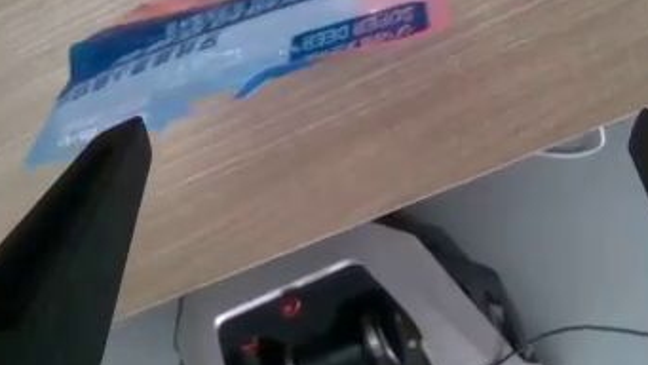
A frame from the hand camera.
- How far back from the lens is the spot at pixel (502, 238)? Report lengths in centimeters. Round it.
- The depth is 113cm.
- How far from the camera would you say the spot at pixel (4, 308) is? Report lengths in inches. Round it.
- 3in or so.
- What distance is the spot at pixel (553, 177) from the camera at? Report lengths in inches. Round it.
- Roughly 43in.
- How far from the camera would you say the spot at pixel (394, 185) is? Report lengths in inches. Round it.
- About 14in from the camera.
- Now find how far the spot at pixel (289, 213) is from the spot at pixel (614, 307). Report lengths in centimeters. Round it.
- Around 94cm, point to point.
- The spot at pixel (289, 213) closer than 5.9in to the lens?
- No
